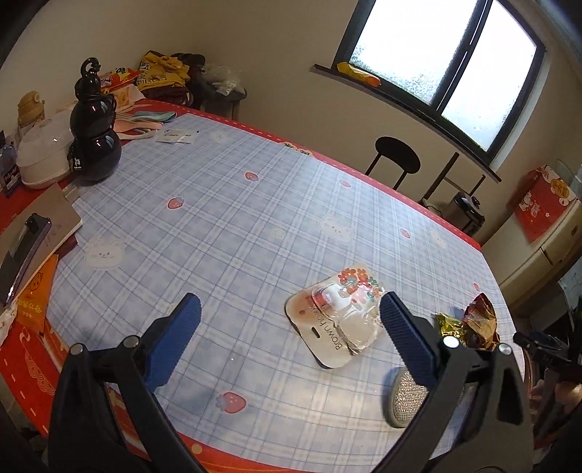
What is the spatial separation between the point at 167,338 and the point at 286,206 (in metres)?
0.341

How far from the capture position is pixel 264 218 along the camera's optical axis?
36.0 centimetres

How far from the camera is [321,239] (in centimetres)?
36.9

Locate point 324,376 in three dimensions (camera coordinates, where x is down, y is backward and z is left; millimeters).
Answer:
(166, -221, -39)

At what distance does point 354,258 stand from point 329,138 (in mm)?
1083

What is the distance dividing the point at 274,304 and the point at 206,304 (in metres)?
0.084

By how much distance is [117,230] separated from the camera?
254 millimetres

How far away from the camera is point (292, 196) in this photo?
1.378ft

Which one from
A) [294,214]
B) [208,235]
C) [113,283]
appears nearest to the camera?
[113,283]

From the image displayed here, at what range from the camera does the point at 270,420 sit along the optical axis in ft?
0.561

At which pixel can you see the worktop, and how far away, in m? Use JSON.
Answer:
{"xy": [226, 218], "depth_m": 0.335}

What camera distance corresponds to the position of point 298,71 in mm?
987

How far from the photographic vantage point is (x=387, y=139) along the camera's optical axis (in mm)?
942

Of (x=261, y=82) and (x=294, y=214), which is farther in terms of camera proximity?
(x=261, y=82)

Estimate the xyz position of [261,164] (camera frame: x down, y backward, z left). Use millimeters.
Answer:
(-149, -465, 64)

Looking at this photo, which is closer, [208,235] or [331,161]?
[208,235]

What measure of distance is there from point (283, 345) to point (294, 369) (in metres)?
0.032

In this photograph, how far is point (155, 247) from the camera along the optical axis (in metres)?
0.262
